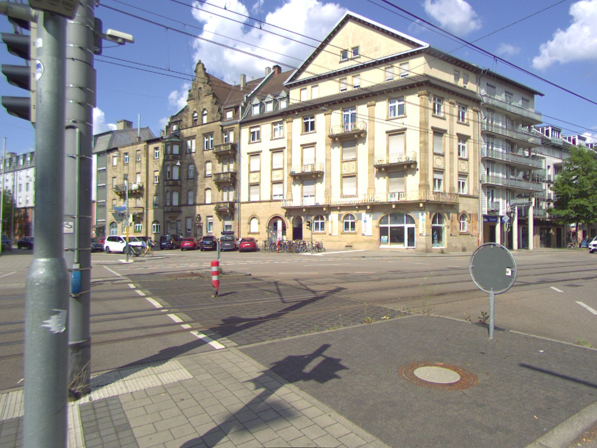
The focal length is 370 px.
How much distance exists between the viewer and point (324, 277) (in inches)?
475

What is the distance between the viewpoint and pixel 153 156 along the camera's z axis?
56018 mm

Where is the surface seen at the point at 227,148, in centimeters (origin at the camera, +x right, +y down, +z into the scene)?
(-893, -916, 4655)

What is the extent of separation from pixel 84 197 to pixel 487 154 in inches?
1700

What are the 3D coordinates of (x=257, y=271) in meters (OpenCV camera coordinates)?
(-1.56, 1.72, 13.87)

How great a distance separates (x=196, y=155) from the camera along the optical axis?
2011 inches

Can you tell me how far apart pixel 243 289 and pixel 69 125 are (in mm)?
6719

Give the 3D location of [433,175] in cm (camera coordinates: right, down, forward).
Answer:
(1310, -452, 3579)

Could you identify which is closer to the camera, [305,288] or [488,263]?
[488,263]

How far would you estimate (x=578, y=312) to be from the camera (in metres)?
6.95

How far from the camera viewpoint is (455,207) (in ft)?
121

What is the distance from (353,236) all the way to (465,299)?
2987cm

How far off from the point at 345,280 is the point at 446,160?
1158 inches

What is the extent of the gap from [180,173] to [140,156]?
31.2 ft

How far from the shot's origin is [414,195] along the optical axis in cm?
3456

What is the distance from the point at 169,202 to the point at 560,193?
2190 inches

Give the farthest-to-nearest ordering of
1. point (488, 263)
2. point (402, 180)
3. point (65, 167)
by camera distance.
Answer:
point (402, 180) → point (488, 263) → point (65, 167)

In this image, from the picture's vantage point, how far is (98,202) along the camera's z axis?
65922mm

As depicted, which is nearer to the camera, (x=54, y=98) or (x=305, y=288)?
(x=54, y=98)

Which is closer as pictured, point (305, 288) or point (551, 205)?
point (305, 288)

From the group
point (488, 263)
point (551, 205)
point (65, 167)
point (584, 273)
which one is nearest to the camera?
point (65, 167)

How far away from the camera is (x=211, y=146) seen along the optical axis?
4952cm

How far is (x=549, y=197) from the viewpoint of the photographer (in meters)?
57.2
